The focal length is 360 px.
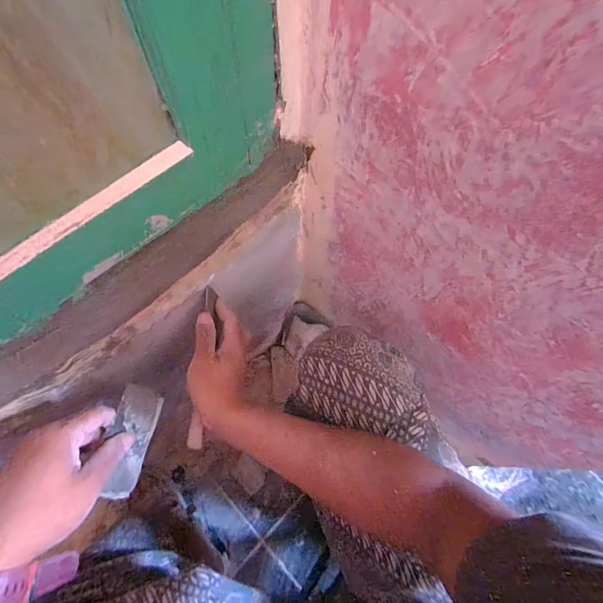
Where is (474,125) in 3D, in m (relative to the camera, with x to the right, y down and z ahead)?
(0.125, -0.128, 0.262)

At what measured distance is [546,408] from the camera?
459 millimetres

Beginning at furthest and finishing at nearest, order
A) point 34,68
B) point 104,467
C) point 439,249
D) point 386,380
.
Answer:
1. point 386,380
2. point 439,249
3. point 104,467
4. point 34,68

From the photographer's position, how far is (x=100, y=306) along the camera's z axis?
0.350 meters

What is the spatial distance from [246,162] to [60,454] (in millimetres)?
321

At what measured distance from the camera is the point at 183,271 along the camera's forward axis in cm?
40.4

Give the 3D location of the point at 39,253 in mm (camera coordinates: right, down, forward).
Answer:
(-200, -37, 266)

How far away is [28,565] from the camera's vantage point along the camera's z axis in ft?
0.844

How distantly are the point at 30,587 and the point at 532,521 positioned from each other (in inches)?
36.50

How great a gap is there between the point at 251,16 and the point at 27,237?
0.234 metres

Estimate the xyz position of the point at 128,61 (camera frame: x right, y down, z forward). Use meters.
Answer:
(-0.114, -0.158, 0.230)

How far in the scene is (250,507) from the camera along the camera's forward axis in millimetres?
784

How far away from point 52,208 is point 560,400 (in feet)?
1.794

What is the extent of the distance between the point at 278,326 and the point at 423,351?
0.340 metres

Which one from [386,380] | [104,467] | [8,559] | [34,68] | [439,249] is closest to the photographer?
[34,68]

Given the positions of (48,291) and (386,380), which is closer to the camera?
(48,291)

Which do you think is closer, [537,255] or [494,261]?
[537,255]

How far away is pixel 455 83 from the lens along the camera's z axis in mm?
249

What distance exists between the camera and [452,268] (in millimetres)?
392

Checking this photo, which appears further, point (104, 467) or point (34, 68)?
point (104, 467)

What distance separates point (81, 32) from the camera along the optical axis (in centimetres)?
20.2

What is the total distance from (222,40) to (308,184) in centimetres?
21.3

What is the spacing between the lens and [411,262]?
1.416 feet
